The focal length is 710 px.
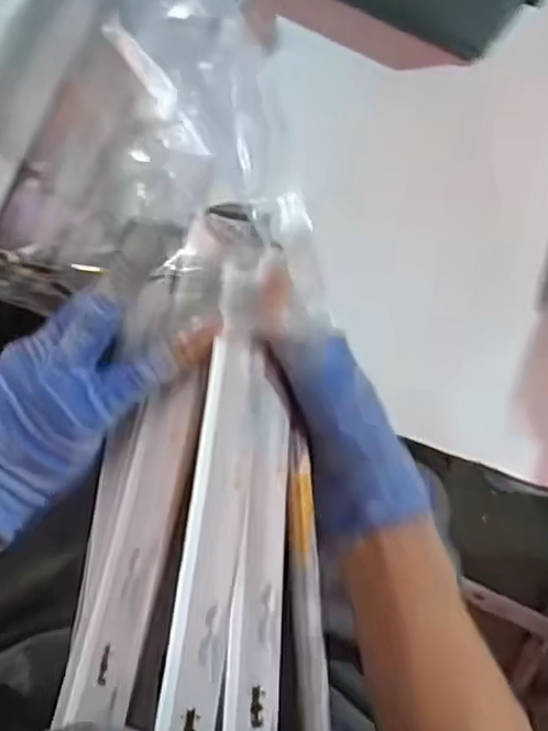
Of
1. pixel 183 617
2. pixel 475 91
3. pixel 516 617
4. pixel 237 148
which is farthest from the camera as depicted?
pixel 516 617

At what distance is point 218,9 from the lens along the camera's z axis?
0.471 meters

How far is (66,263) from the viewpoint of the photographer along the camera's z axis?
421 mm

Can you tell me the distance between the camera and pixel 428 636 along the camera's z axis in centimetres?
34.8

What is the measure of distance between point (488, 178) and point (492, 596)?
0.634m

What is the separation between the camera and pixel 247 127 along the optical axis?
483mm

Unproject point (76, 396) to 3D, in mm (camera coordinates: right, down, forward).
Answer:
(-89, 14, 313)

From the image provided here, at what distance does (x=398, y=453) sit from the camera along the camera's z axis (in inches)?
13.88

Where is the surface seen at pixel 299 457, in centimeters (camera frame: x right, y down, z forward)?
(1.1, 4.3, 34.1)

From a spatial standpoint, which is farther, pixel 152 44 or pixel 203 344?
pixel 152 44

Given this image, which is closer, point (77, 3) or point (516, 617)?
point (77, 3)

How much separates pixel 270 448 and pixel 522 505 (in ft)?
2.690

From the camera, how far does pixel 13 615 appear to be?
0.445m

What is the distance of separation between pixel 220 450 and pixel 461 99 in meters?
0.370

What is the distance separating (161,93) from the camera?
0.428 metres

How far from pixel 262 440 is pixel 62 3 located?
1.023 ft

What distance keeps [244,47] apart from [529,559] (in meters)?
0.845

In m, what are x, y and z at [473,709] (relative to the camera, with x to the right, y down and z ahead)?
(0.090, 0.157, 0.343)

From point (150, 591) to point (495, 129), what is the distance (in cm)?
42.3

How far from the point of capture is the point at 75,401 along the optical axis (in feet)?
1.030

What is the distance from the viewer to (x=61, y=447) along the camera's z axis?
1.089 ft

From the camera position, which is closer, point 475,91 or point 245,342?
point 245,342

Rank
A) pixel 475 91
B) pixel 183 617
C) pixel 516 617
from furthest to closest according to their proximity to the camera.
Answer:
pixel 516 617 > pixel 475 91 > pixel 183 617
